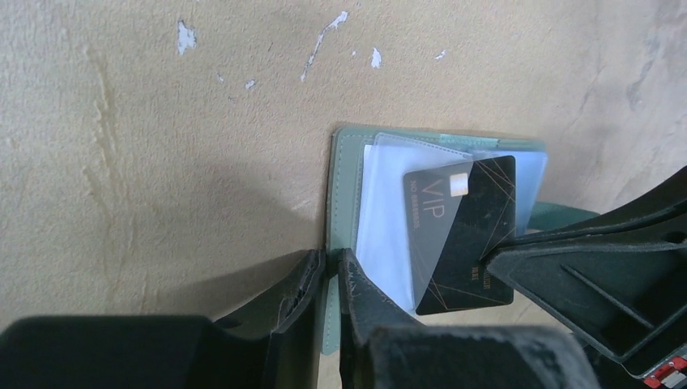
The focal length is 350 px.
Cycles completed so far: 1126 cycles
<question>Of pixel (526, 175) and the table at (162, 121), is the latter farther from the camera?</question>
<answer>no</answer>
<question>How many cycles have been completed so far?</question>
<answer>1126 cycles</answer>
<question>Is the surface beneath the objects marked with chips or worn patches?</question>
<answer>Yes, it is.</answer>
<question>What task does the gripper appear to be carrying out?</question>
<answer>It appears to be handling a card at the clear sleeves of a green holder.</answer>
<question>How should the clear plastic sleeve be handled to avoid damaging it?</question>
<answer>Gently, without creasing or tearing it.</answer>
<question>From this vantage point, how far off is pixel (658, 72)? (Unit: cm)</question>
<answer>approx. 29.8 centimeters</answer>
